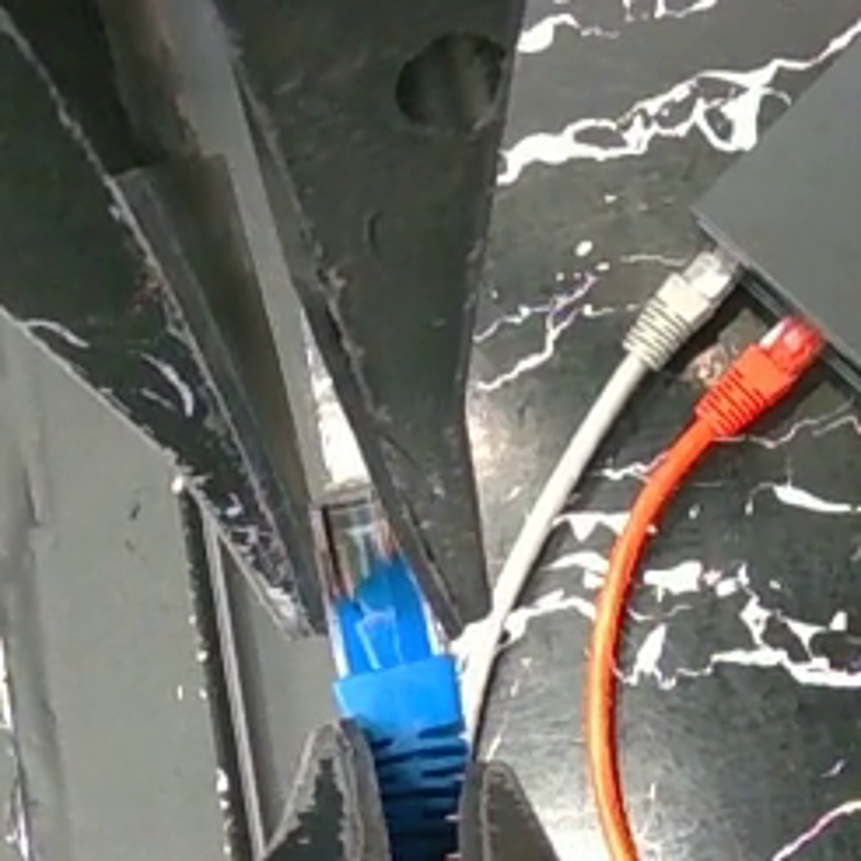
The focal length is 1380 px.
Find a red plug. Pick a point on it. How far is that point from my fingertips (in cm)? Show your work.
Where the fingertips would meet: at (438, 782), depth ~ 14.9 cm
Red plug: at (764, 376), depth ~ 33.9 cm
Forward = object depth - fingertip depth = 33.9 - 14.9 = 19.0 cm
Right of the fingertips ~ 7.8 cm
Down from the fingertips ~ -7.5 cm
Total distance = sqrt(forward**2 + right**2 + down**2) = sqrt(19.0**2 + 7.8**2 + (-7.5)**2) = 21.9 cm
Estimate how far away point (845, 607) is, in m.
0.344
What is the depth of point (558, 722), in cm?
35.8
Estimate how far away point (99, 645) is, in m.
0.388
